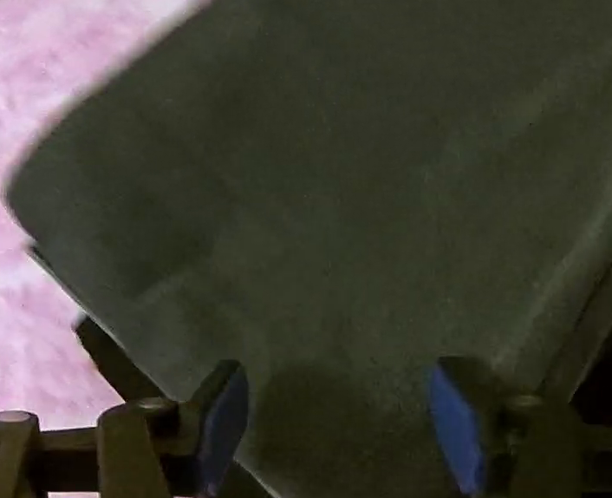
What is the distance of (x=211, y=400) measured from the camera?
11.3 cm

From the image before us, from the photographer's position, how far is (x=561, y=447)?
0.079 meters

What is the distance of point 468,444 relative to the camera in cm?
9.7

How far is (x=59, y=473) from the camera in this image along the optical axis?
0.292 ft

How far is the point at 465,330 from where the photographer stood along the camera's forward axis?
15.9 centimetres

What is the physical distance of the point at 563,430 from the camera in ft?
0.276

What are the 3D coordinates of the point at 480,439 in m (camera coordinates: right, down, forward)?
(0.032, 0.036, 0.093)

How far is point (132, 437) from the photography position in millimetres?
91

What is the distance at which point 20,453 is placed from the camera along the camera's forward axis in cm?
8.0

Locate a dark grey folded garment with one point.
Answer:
[421,116]
